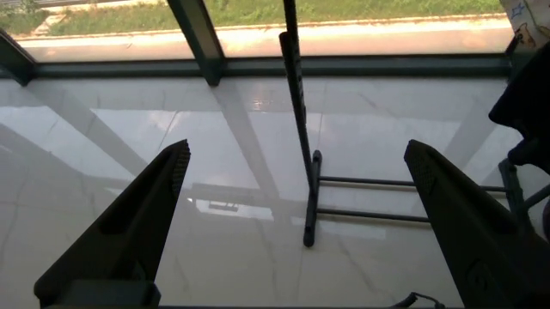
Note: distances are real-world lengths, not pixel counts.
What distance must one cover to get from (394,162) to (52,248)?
119.4 centimetres

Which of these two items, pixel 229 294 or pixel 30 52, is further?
pixel 30 52

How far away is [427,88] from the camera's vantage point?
1.082 meters

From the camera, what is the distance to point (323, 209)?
3.041 ft

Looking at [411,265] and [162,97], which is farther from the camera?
[162,97]

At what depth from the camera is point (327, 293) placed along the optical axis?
81.3 centimetres

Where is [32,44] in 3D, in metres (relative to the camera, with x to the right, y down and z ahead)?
(-1.249, -0.578, 1.452)

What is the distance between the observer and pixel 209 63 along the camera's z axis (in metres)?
1.141

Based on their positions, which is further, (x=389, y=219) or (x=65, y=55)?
(x=65, y=55)

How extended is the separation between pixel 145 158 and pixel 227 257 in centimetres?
51.7

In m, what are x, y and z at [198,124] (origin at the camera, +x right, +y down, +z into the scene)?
(-0.304, -0.124, 1.139)

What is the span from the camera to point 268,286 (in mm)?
834

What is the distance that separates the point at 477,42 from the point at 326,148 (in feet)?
2.370

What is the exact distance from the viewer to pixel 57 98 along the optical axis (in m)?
1.361

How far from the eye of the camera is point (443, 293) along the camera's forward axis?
77.7 centimetres

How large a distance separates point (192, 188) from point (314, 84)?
641 millimetres

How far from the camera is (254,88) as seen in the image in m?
1.197

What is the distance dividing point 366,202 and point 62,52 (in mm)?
1659

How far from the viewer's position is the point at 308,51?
4.050 feet

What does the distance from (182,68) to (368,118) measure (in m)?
0.831

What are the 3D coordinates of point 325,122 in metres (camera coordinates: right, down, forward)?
(0.199, -0.127, 1.080)
